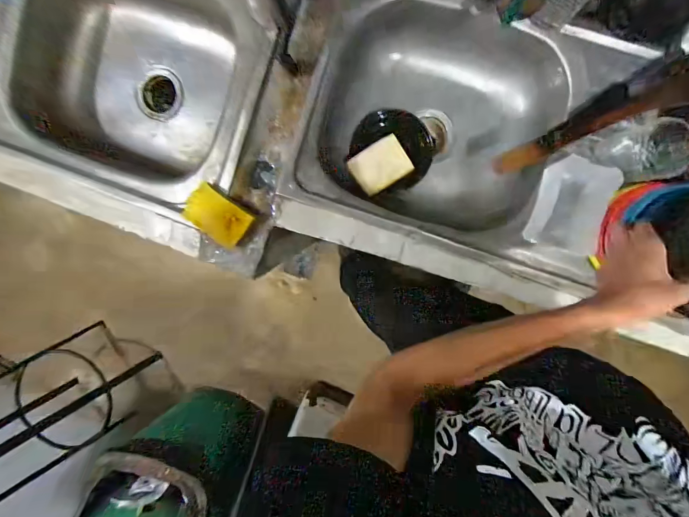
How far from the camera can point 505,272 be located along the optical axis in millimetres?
580

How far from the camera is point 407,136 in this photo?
2.105 ft

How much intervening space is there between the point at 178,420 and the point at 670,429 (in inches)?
44.84

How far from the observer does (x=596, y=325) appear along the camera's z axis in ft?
1.25

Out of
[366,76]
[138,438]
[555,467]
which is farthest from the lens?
[138,438]

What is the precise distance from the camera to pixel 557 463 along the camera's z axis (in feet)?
1.03

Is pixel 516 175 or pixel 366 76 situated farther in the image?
pixel 366 76

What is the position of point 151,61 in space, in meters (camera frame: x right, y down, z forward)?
(-0.415, -0.423, 0.715)

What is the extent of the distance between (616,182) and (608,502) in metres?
0.43

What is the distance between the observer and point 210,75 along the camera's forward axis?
0.72 metres

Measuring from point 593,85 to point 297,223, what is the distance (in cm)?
52.0

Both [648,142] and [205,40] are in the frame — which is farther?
[205,40]

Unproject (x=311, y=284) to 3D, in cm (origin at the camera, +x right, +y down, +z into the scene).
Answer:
(-14.1, 10.5, 142.0)

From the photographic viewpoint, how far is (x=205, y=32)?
68.5 cm

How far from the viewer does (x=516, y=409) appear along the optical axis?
0.35 metres

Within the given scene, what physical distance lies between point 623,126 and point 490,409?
49.3 centimetres

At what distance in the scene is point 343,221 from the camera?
60.2 centimetres

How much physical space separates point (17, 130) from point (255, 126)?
1.467 feet

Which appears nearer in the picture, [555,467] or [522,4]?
[555,467]

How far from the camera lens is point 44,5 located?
0.68m

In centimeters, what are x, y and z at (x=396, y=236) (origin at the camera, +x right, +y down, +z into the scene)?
(9.2, -4.1, 60.7)

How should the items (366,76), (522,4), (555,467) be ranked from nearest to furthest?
(555,467)
(522,4)
(366,76)

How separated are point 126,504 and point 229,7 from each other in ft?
3.93
